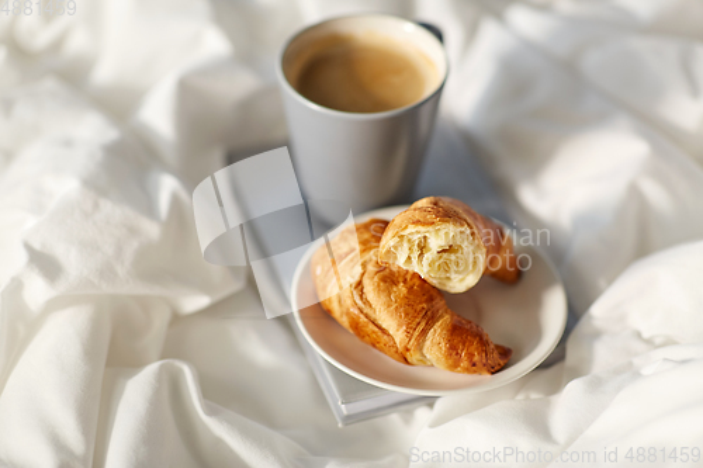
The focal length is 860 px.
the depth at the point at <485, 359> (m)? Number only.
0.423

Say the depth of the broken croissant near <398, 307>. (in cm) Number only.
42.0

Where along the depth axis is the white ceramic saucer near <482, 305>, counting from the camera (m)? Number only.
0.464

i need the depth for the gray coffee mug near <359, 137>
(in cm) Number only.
47.9

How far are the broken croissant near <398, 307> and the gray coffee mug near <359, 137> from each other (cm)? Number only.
10.9

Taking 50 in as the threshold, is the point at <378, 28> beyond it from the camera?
No.

